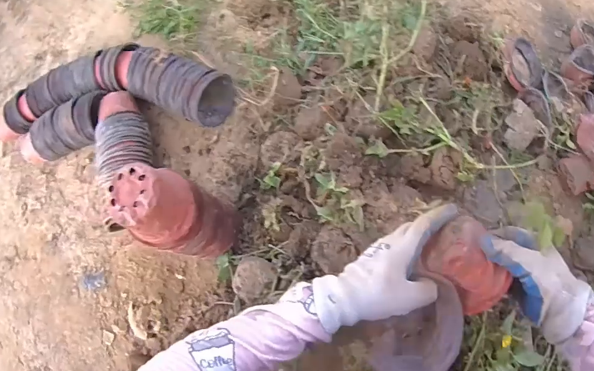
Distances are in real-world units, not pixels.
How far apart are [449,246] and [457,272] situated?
27 mm

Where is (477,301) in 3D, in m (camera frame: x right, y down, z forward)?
(0.181, 0.110, 0.339)

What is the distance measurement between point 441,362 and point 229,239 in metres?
0.369

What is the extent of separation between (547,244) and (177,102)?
57.2cm

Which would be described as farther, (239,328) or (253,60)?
(253,60)

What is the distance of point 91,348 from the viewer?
2.051 feet

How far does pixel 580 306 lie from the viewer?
0.846 ft

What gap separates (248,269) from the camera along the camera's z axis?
0.567 m

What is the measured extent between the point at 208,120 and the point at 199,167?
3.39 inches

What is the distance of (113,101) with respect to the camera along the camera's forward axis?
64.4cm

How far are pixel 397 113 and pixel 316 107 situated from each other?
0.471 ft

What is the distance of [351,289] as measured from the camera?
1.120 feet

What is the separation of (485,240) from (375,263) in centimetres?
10.8

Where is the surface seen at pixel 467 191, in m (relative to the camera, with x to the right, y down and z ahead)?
(0.252, 0.002, 0.528)

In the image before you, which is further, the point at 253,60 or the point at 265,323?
the point at 253,60

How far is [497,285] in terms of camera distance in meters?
0.325

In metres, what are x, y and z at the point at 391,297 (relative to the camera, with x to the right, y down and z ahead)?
(0.088, 0.102, 0.337)

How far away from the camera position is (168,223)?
42.9 centimetres

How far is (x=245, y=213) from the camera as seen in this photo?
630 millimetres

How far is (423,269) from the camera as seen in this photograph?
1.197 feet
